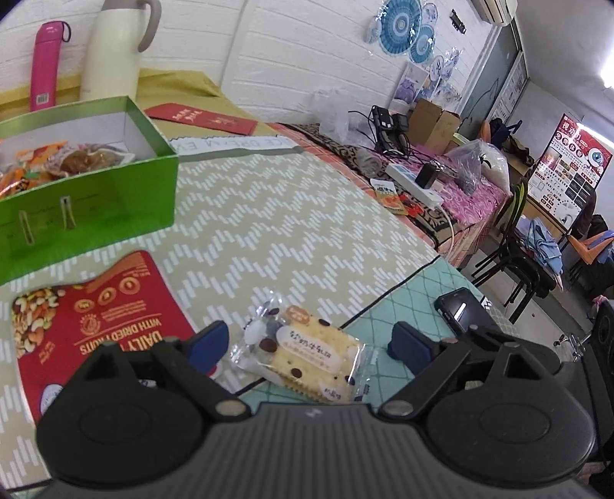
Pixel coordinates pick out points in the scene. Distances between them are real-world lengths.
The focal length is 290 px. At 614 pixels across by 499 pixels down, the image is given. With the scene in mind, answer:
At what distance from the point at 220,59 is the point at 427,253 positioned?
2.228 feet

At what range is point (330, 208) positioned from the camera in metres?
0.34

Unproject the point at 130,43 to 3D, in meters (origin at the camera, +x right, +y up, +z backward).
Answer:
(-0.341, 0.389, -0.327)

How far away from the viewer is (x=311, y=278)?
0.24 meters

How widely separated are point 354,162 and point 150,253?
68.8cm

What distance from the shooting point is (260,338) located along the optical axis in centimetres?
16.5

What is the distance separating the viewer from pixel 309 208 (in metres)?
0.33

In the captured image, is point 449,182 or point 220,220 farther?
point 449,182

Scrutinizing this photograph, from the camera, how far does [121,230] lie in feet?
0.62

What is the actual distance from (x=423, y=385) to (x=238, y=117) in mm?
570

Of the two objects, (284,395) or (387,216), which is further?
(387,216)

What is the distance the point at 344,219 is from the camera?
1.107 ft

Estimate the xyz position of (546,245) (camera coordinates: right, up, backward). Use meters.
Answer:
(1.237, 0.051, -1.168)

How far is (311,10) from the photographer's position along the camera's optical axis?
2.013 ft

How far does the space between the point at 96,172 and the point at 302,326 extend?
17.2 cm

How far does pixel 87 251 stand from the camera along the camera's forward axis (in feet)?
0.56

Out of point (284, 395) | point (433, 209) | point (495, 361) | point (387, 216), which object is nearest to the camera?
point (495, 361)

